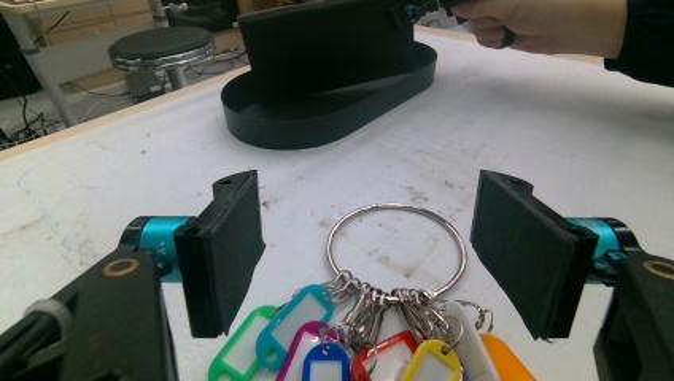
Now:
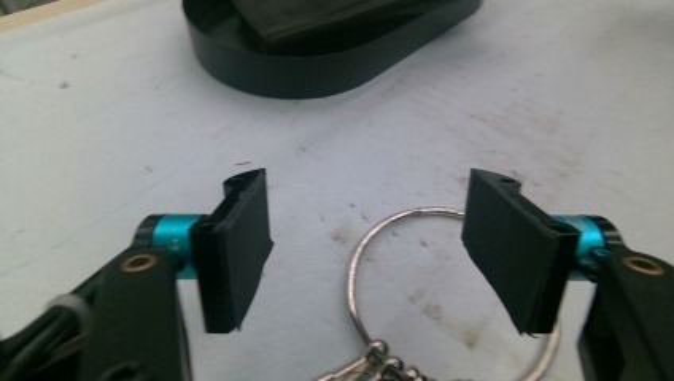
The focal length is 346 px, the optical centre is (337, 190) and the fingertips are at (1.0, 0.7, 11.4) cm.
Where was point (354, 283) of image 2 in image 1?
[332, 247]
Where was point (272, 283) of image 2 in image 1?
[278, 249]
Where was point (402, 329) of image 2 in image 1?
[363, 269]
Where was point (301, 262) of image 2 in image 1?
[298, 238]
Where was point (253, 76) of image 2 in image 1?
[268, 136]
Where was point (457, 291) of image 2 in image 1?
[400, 248]
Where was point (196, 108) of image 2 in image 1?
[229, 159]
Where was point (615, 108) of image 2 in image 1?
[525, 140]
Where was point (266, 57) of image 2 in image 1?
[277, 122]
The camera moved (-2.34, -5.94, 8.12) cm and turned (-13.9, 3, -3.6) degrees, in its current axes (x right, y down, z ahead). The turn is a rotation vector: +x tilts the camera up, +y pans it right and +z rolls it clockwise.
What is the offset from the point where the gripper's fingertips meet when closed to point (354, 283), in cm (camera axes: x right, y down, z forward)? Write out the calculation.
Match in image 1: (332, 247)
Lens distortion: small
Corrected for the turn = (332, 247) rotated by (13.9, -3, 3.6) degrees = (313, 162)
Disparity in y = 162 − 283 = -121 px
Pixels from centre = 162 − 190 = -28 px
Depth = (focal length × move down − pixels from centre × move ahead) ÷ disparity = (346 × (-5.94) − (-28) × 8.12) ÷ (-121) = (-2055.24 − (-227.36)) ÷ (-121) = -1827.88 ÷ (-121) = 15.1 cm
Right of the camera = (x − centre x) × depth ÷ focal length = (354 − 337) × 15.1 ÷ 346 = 0.7 cm
Down from the camera = (y − centre y) × depth ÷ focal length = (283 − 190) × 15.1 ÷ 346 = 4.1 cm
Offset = (right, down, depth) − fingertips = (0.7, 4.1, 15.1) − (1.0, 0.7, 11.4) = (-0.3, 3.4, 3.7) cm
Between the fingers? no
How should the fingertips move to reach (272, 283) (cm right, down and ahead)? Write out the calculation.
Match in image 1: (278, 249)
Lens distortion: small
Corrected for the turn = (278, 249) rotated by (13.9, -3, 3.6) degrees = (259, 160)
Disparity in y = 160 − 283 = -123 px
Pixels from centre = 160 − 190 = -30 px
Depth = (focal length × move down − pixels from centre × move ahead) ÷ disparity = (346 × (-5.94) − (-30) × 8.12) ÷ (-123) = (-2055.24 − (-243.6)) ÷ (-123) = -1811.64 ÷ (-123) = 14.7 cm
Right of the camera = (x − centre x) × depth ÷ focal length = (272 − 337) × 14.7 ÷ 346 = -2.8 cm
Down from the camera = (y − centre y) × depth ÷ focal length = (283 − 190) × 14.7 ÷ 346 = 4.0 cm
Offset = (right, down, depth) − fingertips = (-2.8, 4.0, 14.7) − (1.0, 0.7, 11.4) = (-3.8, 3.3, 3.3) cm
Between the fingers? no
